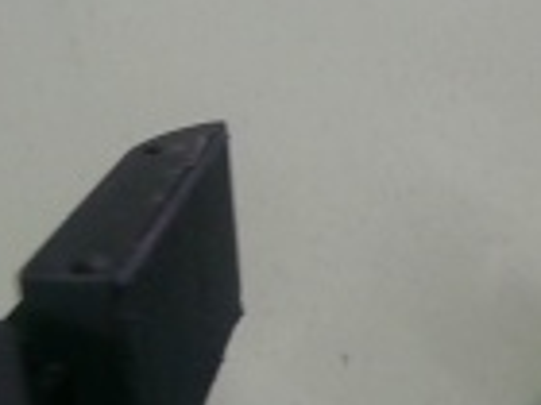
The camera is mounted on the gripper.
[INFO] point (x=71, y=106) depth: 20.8 cm
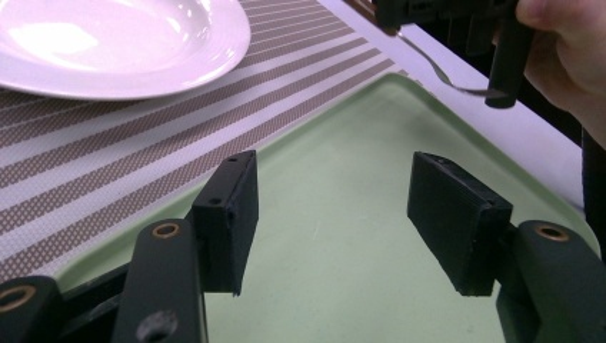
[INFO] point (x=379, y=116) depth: 30.4 cm
